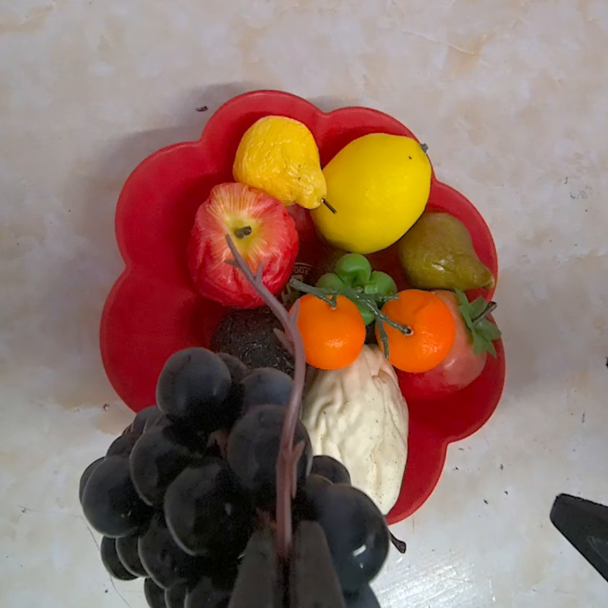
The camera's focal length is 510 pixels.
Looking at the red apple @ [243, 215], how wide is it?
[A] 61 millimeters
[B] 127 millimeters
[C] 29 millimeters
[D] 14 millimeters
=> [A]
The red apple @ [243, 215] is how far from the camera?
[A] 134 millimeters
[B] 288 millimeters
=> [B]
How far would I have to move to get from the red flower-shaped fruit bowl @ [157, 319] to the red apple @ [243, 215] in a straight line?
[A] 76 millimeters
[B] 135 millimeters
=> [A]
